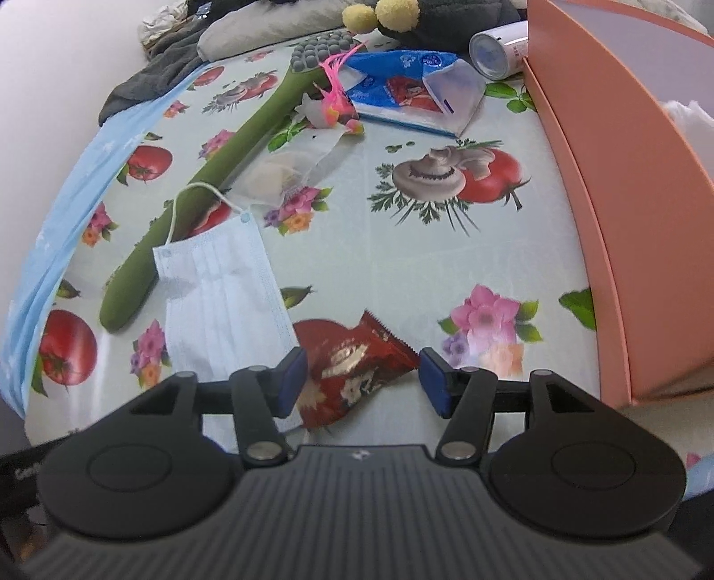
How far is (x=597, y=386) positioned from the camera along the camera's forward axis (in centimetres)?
14.3

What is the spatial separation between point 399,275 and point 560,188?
14.3 centimetres

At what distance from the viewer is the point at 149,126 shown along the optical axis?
0.461m

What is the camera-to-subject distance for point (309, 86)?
336mm

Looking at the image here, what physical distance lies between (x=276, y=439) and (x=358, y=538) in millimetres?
32

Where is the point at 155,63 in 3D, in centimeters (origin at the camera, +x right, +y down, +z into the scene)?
(-56.0, -58.2, 62.5)

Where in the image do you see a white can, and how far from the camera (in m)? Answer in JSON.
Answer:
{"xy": [496, 48], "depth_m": 0.267}

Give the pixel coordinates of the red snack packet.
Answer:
[352, 370]

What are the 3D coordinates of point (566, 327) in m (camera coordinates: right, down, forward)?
(0.118, 0.029, 0.164)

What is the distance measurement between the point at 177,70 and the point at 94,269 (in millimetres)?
574

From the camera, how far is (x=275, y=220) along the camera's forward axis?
26.3 cm

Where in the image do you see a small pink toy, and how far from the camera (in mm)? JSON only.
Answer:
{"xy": [334, 103], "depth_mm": 272}

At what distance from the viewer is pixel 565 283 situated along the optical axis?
177 mm

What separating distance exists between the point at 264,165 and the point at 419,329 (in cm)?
19.1

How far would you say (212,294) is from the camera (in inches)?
9.39

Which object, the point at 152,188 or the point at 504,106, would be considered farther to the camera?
the point at 152,188

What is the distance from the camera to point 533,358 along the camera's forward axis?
0.531ft

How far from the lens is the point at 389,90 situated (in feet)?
0.957

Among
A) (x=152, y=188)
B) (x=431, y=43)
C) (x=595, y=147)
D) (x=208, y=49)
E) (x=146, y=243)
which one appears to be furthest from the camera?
(x=208, y=49)

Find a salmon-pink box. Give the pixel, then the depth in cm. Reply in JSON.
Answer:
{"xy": [625, 187], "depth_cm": 11.9}

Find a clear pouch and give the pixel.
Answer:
[290, 169]

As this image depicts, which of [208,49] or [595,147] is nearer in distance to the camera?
[595,147]
